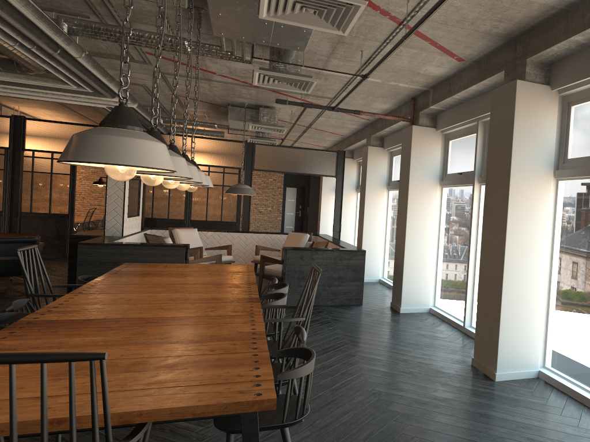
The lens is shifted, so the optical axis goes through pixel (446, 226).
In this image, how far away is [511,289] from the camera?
14.1 feet

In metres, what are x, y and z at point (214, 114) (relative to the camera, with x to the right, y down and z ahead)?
(-4.55, -2.18, 9.35)

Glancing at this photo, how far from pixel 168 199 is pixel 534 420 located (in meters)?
10.2

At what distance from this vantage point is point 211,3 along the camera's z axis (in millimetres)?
3448

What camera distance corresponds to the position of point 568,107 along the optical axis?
439 cm

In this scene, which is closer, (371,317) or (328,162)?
(371,317)

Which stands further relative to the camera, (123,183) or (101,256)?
(123,183)

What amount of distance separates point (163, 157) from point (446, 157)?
5364 millimetres

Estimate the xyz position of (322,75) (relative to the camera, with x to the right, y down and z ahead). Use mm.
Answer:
(-1576, -1901, 6038)

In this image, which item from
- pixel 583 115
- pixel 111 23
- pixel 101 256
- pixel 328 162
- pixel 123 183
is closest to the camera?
pixel 583 115

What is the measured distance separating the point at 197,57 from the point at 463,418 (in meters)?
3.73

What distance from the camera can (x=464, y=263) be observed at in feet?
20.5

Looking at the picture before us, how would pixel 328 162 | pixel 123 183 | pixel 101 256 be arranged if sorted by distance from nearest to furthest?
pixel 101 256, pixel 123 183, pixel 328 162

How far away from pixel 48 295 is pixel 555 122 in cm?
417

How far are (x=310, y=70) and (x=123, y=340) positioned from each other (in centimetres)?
440

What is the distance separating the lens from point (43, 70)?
17.6 feet

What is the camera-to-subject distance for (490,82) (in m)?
5.08

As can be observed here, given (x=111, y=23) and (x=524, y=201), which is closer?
(x=524, y=201)

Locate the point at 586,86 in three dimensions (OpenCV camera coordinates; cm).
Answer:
(118, -118, 404)

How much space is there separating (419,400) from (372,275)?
234 inches

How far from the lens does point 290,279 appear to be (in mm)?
6792

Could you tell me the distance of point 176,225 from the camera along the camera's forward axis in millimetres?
10812

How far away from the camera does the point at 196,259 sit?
688cm
